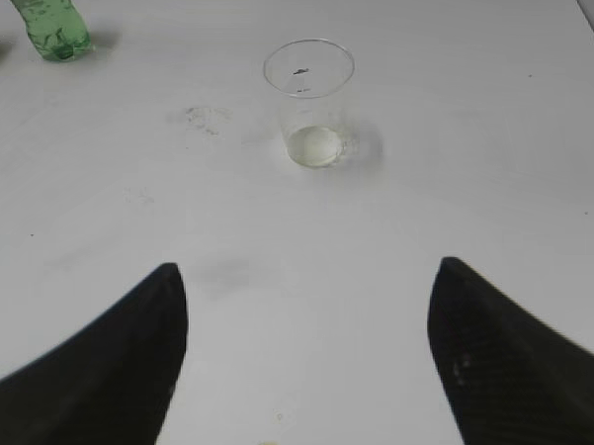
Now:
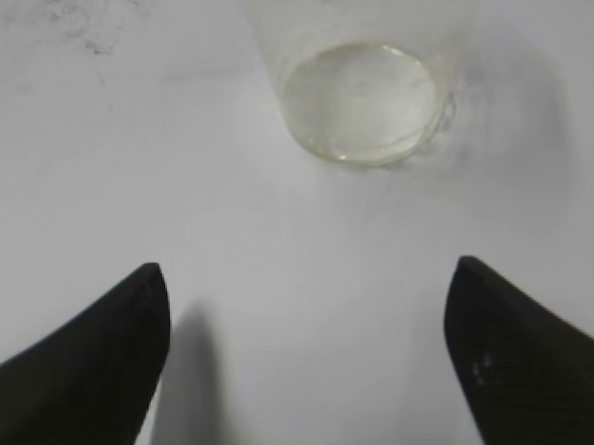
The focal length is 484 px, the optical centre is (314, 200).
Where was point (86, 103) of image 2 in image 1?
[213, 152]
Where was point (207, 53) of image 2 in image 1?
[255, 131]
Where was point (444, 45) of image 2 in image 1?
[344, 125]
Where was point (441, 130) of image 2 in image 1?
[342, 154]
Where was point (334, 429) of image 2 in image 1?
[312, 235]
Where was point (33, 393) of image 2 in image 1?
on the gripper
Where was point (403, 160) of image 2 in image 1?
[330, 164]
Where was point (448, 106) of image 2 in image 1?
[345, 146]
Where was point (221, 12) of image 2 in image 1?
[258, 115]
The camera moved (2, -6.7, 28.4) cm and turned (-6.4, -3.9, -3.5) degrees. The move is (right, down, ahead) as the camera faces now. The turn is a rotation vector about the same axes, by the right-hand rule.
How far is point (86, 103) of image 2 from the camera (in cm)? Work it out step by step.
Match in image 1: (213, 152)
Lens distortion: small
With the camera's turn undone = (213, 152) rotated by (6.4, 3.9, 3.5) degrees = (250, 92)
Shift in x = 250 - 86 = 164 px
Pixels from centre = 250 - 314 = -64 px
Depth = (focal length · move right - pixels from centre · move ahead) / shift = (484 · 2 - (-64) · 28.4) / 164 = (968 - (-1817.6)) / 164 = 2785.6 / 164 = 17.0 cm
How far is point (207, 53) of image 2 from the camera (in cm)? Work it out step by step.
Match in image 1: (255, 131)
Lens distortion: small
With the camera's turn undone = (255, 131) rotated by (6.4, 3.9, 3.5) degrees = (293, 73)
Shift in x = 293 - 207 = 86 px
Pixels from centre = 293 - 314 = -21 px
Depth = (focal length · move right - pixels from centre · move ahead) / shift = (484 · 2 - (-21) · 28.4) / 86 = (968 - (-596.4)) / 86 = 1564.4 / 86 = 18.2 cm
